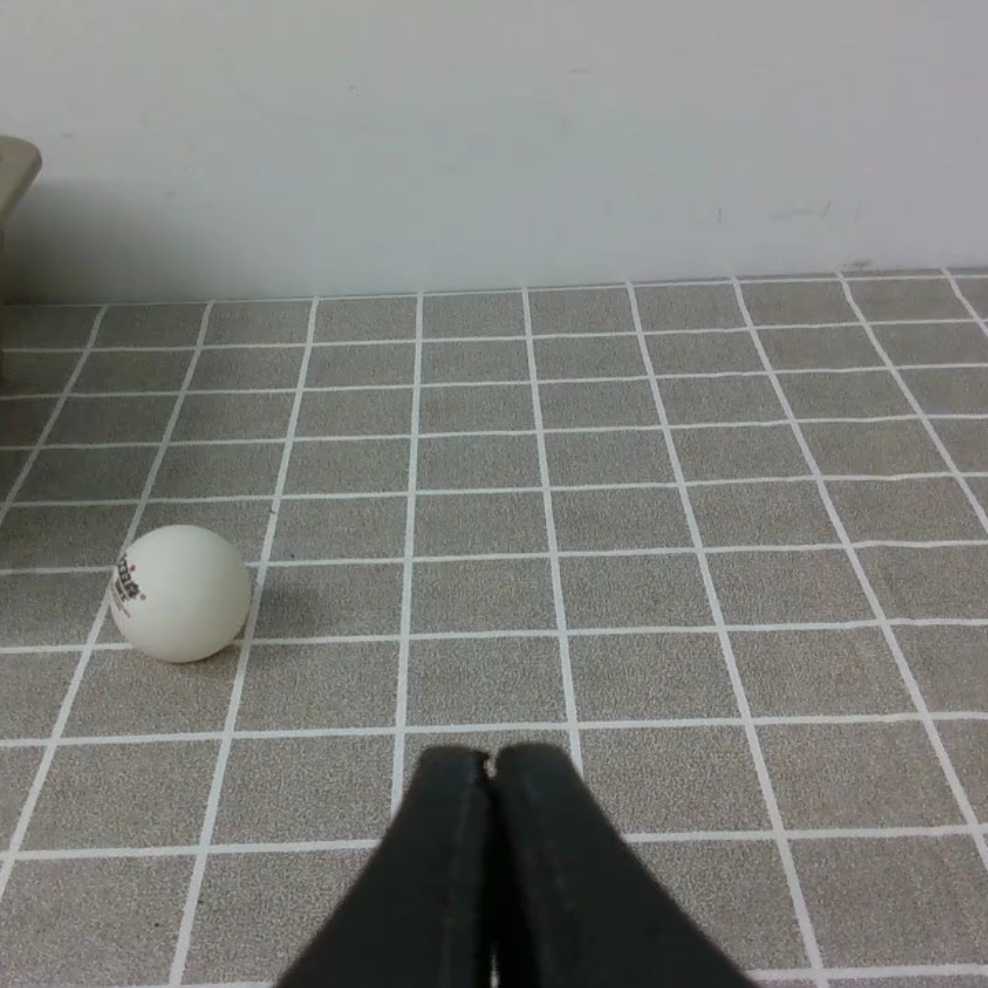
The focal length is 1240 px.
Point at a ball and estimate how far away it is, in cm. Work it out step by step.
Position in the image: (183, 581)
Endpoints: (107, 594), (250, 594)
Apparent size = 250 - 107 = 143 px
True size ≈ 4.1 cm
Depth = focal length * true size / apparent size = 1240 * 4.1 / 143 = 35.6 cm
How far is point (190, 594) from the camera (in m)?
0.36
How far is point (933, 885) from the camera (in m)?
0.30
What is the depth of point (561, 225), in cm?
57.6
